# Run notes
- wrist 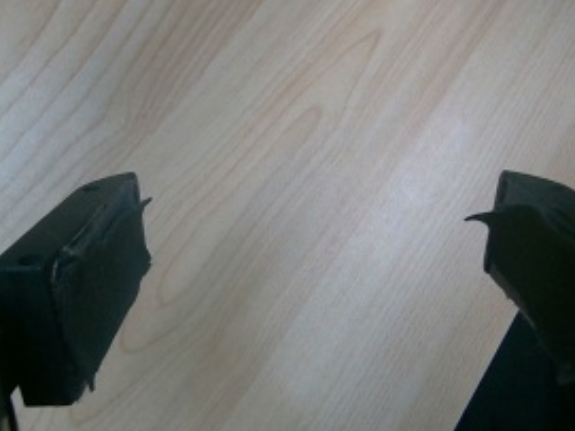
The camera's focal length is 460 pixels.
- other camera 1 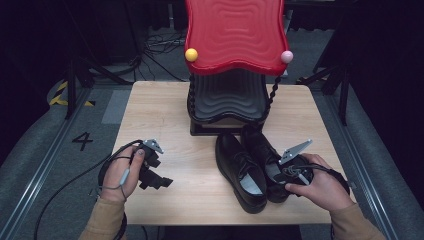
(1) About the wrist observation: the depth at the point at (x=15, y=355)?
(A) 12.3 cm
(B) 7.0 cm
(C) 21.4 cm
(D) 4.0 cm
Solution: B
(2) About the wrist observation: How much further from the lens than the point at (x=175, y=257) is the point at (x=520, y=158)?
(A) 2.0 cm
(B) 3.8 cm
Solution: B
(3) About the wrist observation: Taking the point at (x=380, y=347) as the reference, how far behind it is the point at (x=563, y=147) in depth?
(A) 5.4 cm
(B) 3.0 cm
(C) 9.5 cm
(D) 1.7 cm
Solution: B
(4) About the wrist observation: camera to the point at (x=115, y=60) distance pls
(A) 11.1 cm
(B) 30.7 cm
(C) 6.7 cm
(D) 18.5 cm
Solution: D
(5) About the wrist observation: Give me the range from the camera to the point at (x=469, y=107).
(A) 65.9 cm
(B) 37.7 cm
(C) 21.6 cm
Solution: C
